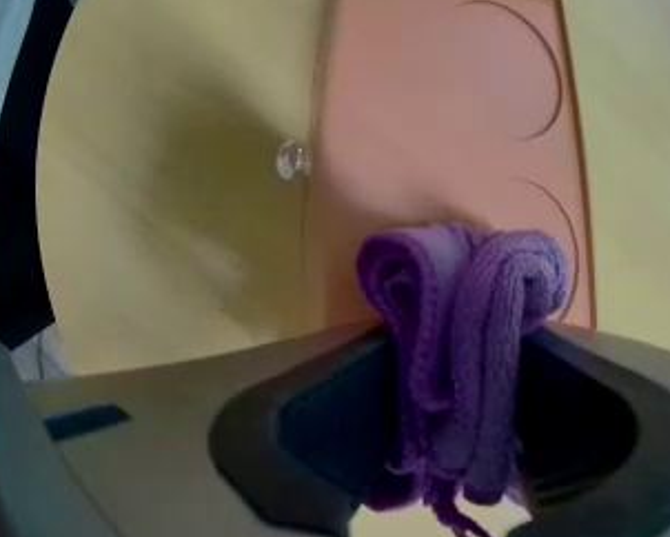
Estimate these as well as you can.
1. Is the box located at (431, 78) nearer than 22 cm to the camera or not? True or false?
true
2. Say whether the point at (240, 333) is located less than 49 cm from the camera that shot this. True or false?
true
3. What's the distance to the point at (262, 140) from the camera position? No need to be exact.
19 cm
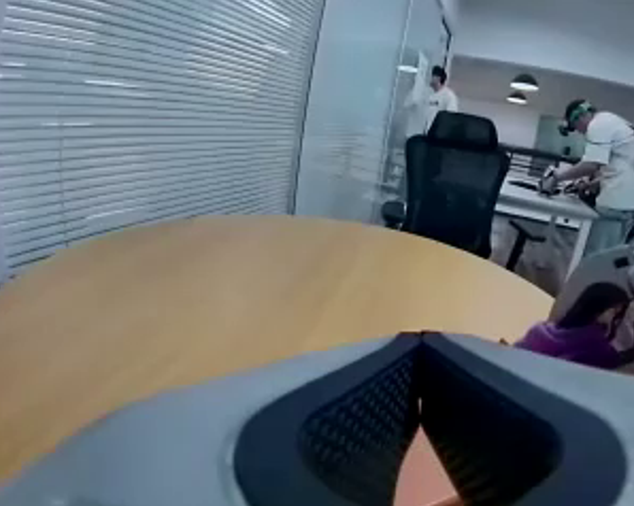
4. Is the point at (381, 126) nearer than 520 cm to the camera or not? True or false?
true
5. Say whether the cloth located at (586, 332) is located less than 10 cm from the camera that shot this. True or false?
false
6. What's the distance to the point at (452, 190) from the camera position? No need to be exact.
141 cm
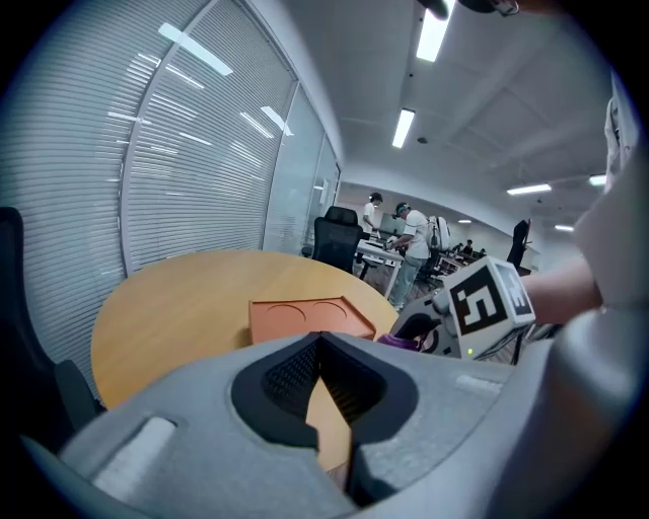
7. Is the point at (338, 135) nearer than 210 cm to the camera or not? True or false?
false
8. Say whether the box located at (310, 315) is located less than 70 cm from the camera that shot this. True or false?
true
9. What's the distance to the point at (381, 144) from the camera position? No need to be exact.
342 cm
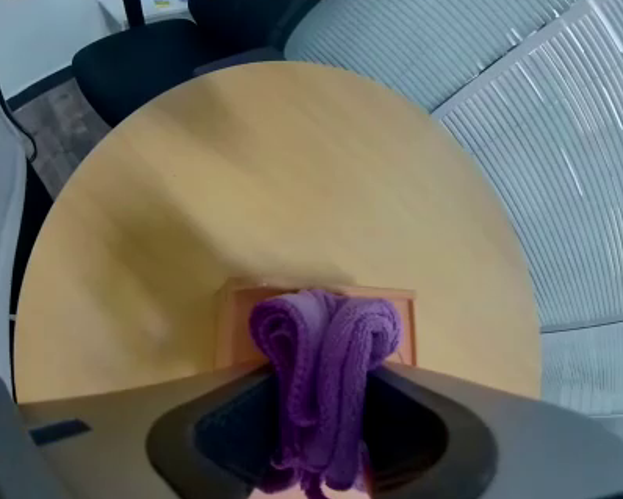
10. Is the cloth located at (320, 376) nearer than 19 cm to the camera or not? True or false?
true
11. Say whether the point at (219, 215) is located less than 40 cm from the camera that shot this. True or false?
true
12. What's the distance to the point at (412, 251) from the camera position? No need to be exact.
31 cm
